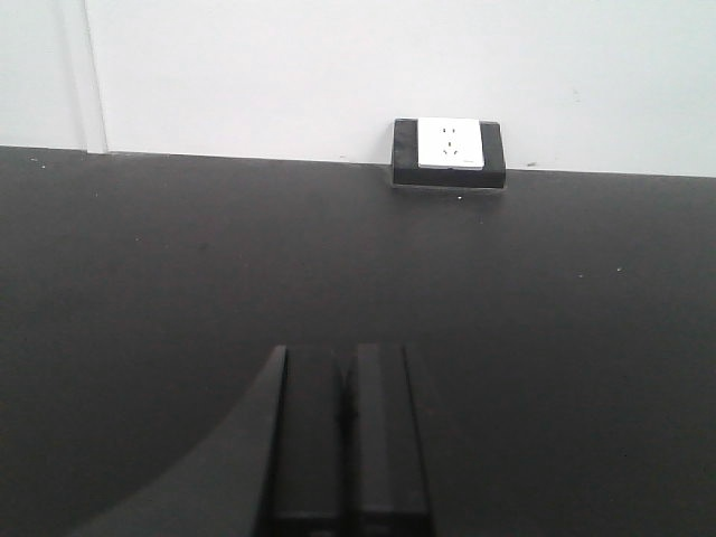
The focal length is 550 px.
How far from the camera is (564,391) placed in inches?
14.68

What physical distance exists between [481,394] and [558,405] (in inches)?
1.92

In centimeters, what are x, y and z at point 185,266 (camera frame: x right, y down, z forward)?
(-14.6, 2.0, 51.0)

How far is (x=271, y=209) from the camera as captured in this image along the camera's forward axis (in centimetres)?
64.3

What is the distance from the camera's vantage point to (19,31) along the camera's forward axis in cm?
73.7

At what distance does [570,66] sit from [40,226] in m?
0.671

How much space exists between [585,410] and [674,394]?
0.069 meters

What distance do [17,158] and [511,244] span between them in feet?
2.178

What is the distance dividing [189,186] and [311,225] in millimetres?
191

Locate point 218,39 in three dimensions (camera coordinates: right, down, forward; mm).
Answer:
(-165, -273, 737)

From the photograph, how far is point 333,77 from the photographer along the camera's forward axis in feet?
2.478

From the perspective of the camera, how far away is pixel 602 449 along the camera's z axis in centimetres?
32.7

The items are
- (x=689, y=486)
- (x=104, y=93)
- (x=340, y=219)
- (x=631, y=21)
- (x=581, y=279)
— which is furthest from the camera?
(x=104, y=93)

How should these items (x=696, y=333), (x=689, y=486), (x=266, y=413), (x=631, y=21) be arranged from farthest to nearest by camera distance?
(x=631, y=21) > (x=696, y=333) > (x=689, y=486) > (x=266, y=413)

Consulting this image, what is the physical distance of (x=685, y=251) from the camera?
1.891 feet

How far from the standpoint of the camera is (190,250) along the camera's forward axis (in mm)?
542

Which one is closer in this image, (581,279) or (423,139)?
(581,279)

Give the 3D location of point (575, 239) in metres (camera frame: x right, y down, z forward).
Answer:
(0.248, -0.006, 0.593)

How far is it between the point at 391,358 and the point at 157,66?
0.747 m

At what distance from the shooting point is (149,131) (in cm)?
79.7

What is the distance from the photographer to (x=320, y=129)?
2.588 feet

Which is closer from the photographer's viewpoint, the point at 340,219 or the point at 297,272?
the point at 297,272

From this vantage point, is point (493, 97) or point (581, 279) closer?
point (581, 279)
